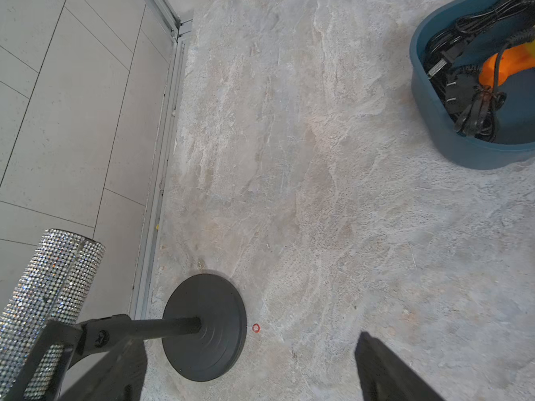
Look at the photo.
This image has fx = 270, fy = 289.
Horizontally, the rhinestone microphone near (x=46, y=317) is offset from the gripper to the left.
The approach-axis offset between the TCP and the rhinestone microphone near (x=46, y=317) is 4.2 centimetres.
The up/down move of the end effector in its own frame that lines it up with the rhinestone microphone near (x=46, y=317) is 3.6 centimetres down.
